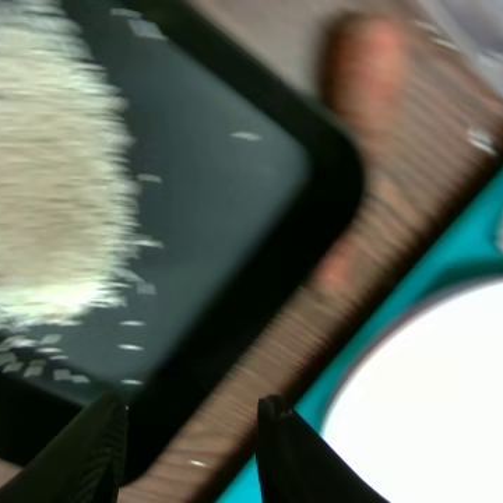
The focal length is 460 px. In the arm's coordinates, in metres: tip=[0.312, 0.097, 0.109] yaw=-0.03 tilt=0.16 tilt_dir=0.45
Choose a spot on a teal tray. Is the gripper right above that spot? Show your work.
Teal tray: pixel (463, 259)
Where the gripper would land: (155, 234)
Gap right in the picture ≈ 0.153 m
Gap up in the picture ≈ -0.018 m
Picture right, in the arm's axes = (cos(yaw), sin(yaw)) = (cos(-0.03), sin(-0.03)) = (1.000, -0.030)
Picture up, in the arm's axes = (-sin(yaw), cos(yaw)) = (0.030, 1.000)
Move = gap right × picture right + gap up × picture up = 0.153 × (1.000, -0.030) + (-0.018) × (0.030, 1.000) = (0.152, -0.023) m
New position = tip + move = (0.312, 0.097) + (0.152, -0.023) = (0.464, 0.074) m
Distance to move = √(0.152² + (-0.023)²) = 0.154 m
Lined up (within 0.02 m)? 0.154 ≥ 0.02, so no
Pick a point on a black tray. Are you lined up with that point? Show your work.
Black tray: pixel (249, 208)
Where the gripper would land: (155, 234)
Gap right in the picture ≈ 0.042 m
Gap up in the picture ≈ 0.010 m
Picture right, in the arm's axes = (cos(yaw), sin(yaw)) = (cos(-0.03), sin(-0.03)) = (1.000, -0.030)
Picture up, in the arm's axes = (-sin(yaw), cos(yaw)) = (0.030, 1.000)
Move = gap right × picture right + gap up × picture up = 0.042 × (1.000, -0.030) + 0.010 × (0.030, 1.000) = (0.042, 0.009) m
New position = tip + move = (0.312, 0.097) + (0.042, 0.009) = (0.354, 0.106) m
Distance to move = √(0.042² + 0.009²) = 0.043 m
Lined up (within 0.02 m)? 0.043 ≥ 0.02, so no
